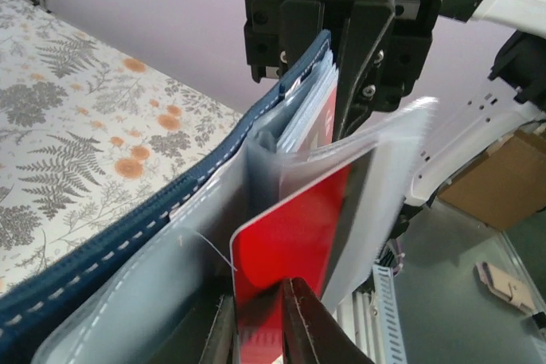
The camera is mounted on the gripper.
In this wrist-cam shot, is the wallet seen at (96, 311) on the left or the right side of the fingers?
Left, as far as I can tell.
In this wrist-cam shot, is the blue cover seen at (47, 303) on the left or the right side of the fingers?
Left, as far as I can tell.
